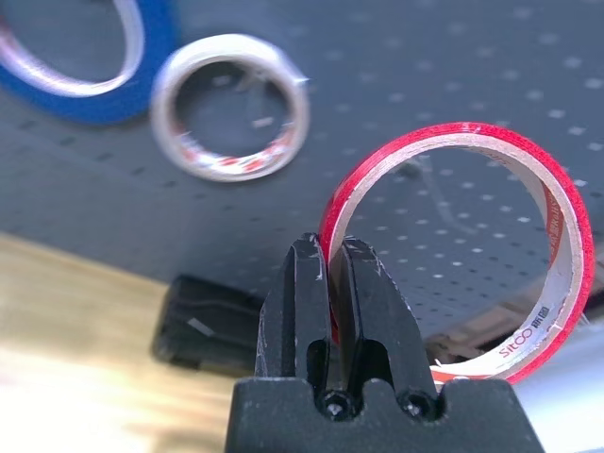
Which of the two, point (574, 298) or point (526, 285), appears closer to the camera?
point (574, 298)

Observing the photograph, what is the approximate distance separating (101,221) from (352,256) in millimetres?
280

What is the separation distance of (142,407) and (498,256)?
0.352 metres

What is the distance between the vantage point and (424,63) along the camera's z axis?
22.3 cm

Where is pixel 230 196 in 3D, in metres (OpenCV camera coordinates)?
(-0.052, -0.024, 0.296)

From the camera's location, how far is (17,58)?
0.208 meters

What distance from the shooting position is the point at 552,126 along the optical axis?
0.838 feet

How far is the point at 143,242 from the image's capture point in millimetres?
336

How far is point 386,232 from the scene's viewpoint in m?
0.329

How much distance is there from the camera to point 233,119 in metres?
0.239

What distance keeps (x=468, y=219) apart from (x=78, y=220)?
33.3cm

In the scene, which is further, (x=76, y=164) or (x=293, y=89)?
(x=76, y=164)

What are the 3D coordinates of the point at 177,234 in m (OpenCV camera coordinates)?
(-0.104, 0.006, 0.329)

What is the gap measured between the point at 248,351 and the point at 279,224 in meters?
0.136

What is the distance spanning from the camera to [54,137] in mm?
255

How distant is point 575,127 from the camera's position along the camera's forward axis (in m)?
0.256

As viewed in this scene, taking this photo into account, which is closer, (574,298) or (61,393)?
(574,298)

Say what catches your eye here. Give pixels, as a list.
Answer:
- red tape ring (571, 237)
